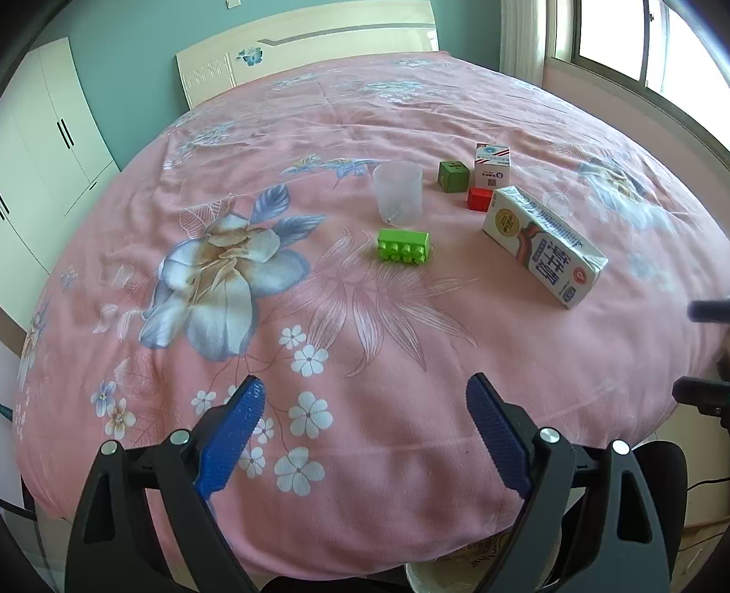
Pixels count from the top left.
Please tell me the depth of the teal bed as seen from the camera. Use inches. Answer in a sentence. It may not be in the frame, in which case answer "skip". skip
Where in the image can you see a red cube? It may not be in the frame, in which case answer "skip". column 481, row 198
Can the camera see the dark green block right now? Yes.
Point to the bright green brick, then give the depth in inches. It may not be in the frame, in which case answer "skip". column 404, row 246, 9 inches
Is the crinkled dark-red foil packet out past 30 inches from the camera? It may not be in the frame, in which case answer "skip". skip
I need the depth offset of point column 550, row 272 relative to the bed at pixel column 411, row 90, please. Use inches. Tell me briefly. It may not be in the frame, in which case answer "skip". -17 inches.
